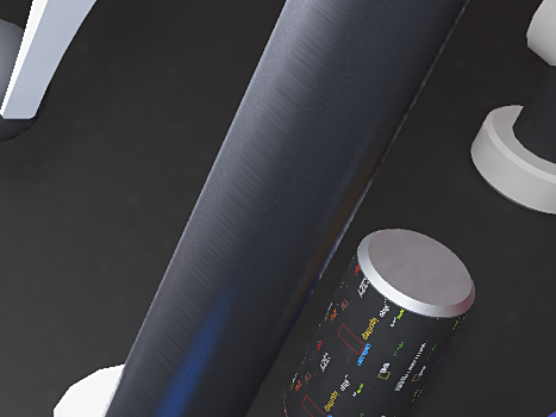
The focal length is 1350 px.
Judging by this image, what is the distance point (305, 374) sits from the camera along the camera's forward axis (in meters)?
0.739

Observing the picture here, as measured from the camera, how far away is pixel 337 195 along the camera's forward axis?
15.93 inches

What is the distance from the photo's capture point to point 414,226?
952 mm

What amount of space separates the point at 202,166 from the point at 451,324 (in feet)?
0.928

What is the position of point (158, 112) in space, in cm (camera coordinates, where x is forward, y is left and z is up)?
(95.3, 8.4, 6.8)

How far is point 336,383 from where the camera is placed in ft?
2.355

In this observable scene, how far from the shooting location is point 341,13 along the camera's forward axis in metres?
0.369

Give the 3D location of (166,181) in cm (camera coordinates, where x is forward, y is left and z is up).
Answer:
(89.3, 7.4, 1.8)

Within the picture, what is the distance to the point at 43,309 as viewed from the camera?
2.498 feet

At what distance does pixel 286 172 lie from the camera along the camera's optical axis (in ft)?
1.307

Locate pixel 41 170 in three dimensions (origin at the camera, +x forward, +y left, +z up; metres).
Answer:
(0.857, 0.151, 0.024)

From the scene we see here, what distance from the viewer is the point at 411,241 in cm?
71.7

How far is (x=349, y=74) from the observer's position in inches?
14.84
